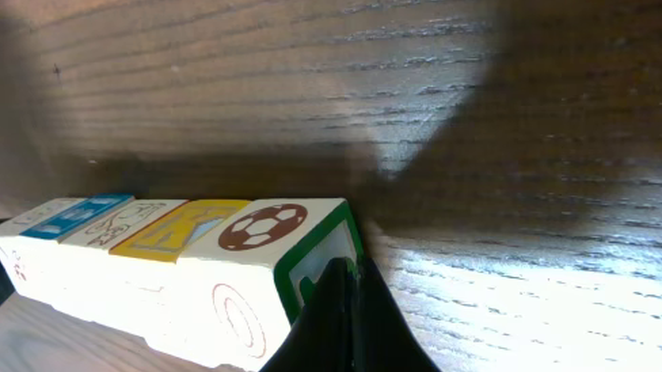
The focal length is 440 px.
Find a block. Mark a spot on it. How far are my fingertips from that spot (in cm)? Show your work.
Where the fingertips would meet: pixel (339, 293), depth ≈ 9.5 cm
Block: pixel (250, 269), depth ≈ 8.6 cm
Forward = object depth − fingertip depth = 8.6 − 9.5 = -0.9 cm
Right of the fingertips ≈ -1.7 cm
Down from the fingertips ≈ -0.8 cm
Total distance = √(forward² + right² + down²) = √((-0.9)² + (-1.7)² + (-0.8)²) = 2.1 cm
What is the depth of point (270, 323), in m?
0.09
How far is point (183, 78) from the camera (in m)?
0.12
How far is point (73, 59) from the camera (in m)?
0.15
